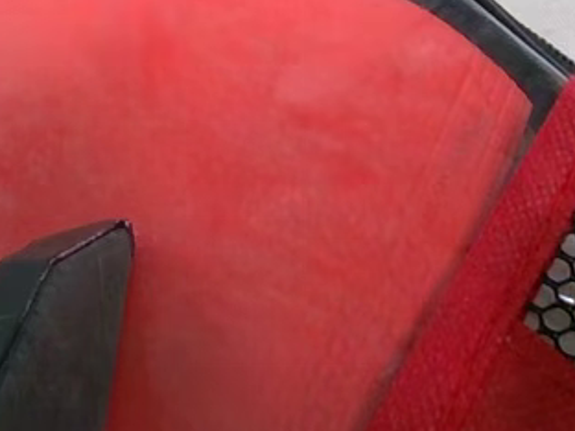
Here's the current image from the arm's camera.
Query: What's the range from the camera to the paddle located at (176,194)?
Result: 4.4 inches.
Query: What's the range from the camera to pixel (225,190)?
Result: 4.4 inches.
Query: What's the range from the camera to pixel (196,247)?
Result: 4.3 inches.
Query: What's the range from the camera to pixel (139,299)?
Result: 4.2 inches.
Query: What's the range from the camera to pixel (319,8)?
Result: 4.7 inches.
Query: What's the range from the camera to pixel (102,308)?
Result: 3.7 inches.
